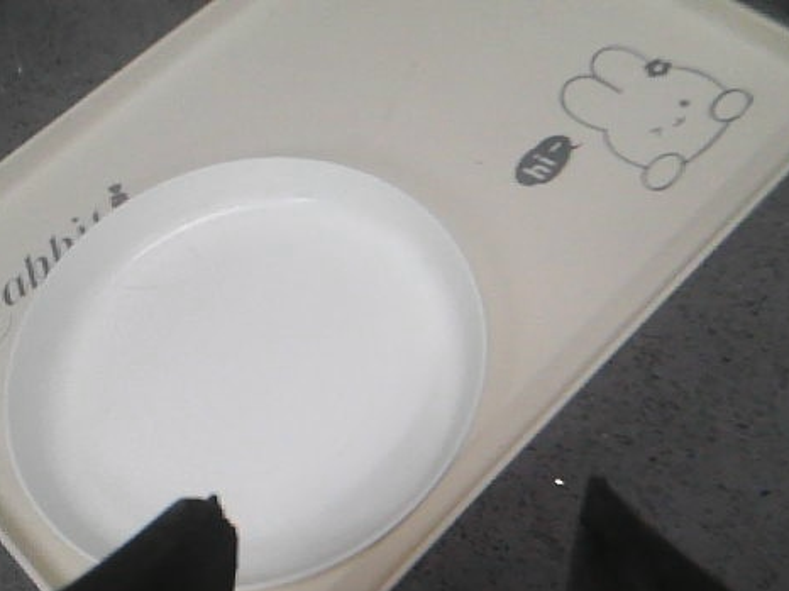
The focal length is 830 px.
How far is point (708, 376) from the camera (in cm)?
31.6
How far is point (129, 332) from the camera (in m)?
0.343
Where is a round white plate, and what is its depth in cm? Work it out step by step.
Position in the image: (259, 337)
Edges: (22, 323), (472, 411)
Size in the image = sqrt((472 - 22)^2 + (411 - 323)^2) = 459 px
Real size: about 18.1 cm
Distance = focal length * real size / size in the image = 830 * 18.1 / 459 = 32.7 cm
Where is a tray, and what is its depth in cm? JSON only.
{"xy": [588, 143], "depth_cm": 36.8}
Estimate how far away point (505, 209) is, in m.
0.357
